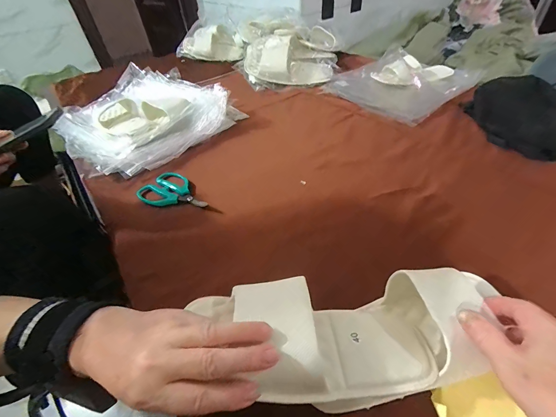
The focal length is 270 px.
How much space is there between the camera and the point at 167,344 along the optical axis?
204 millimetres

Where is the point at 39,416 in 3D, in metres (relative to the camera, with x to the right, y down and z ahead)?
(-0.547, 0.477, 0.630)

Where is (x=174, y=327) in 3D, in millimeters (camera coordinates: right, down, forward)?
(-81, 93, 214)

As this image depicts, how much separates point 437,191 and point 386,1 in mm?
2145

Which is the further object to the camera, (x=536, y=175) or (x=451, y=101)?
(x=451, y=101)

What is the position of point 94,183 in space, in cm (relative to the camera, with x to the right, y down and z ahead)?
(-36.4, -4.9, 54.3)

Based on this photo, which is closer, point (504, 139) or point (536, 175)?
point (536, 175)

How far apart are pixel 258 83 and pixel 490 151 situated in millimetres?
626

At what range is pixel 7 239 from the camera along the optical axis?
422 mm

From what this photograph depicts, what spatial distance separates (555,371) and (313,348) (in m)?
0.157

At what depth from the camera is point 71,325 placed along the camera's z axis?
23.6 centimetres

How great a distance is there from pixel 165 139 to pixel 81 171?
18.7 centimetres

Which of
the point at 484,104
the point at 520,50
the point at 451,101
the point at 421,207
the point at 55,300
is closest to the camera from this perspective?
the point at 55,300

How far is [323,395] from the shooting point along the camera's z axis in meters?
0.221

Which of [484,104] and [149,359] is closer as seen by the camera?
[149,359]

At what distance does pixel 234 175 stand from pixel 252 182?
4.4 centimetres

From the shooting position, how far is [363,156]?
566 mm

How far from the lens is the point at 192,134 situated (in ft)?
2.036

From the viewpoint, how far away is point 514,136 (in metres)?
0.525

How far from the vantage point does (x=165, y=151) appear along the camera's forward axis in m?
0.575

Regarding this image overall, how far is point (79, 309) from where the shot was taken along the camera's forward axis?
246 mm

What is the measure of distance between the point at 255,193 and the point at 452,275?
1.107ft

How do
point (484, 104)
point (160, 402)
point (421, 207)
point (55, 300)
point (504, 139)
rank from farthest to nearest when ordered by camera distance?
point (484, 104) > point (504, 139) > point (421, 207) > point (55, 300) > point (160, 402)
